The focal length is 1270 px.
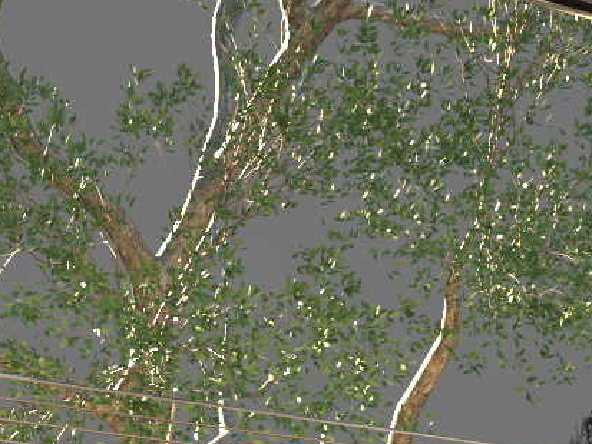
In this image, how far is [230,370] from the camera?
7.30m

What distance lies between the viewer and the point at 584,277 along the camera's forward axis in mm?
8557

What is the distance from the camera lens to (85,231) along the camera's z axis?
8087 mm

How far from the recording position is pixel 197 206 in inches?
528

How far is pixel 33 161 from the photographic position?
829 cm

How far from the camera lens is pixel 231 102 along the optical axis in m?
14.2

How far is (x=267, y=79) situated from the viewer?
8.12m

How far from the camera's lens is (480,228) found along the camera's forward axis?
8.13m

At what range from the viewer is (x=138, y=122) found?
8474 mm
